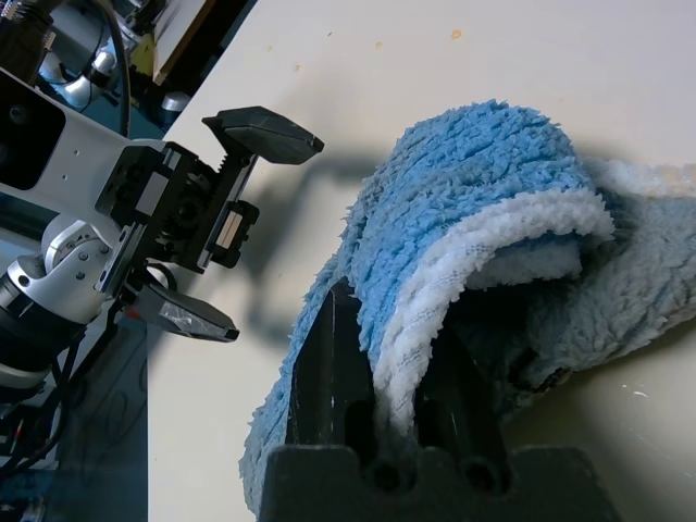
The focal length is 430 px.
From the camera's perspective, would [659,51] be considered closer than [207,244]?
Yes

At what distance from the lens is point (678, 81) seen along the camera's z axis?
4.58 inches

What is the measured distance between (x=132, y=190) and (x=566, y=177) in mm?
185

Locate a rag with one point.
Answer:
(489, 185)

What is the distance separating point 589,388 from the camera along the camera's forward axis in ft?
0.343

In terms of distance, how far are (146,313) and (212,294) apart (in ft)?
0.314

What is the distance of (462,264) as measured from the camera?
7.8 centimetres

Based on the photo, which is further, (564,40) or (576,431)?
(564,40)

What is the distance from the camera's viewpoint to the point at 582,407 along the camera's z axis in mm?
104

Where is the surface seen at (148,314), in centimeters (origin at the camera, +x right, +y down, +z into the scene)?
(-8.2, 2.3, 18.0)

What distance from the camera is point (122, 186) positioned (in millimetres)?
200

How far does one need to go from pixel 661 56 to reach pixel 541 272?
0.282 ft

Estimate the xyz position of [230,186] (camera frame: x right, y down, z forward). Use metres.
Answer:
(-0.058, -0.038, 0.221)

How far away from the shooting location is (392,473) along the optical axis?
2.54 inches

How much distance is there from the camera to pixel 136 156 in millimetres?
202

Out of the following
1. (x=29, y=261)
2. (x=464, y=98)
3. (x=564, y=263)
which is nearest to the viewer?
(x=564, y=263)

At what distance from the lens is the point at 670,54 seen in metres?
0.121
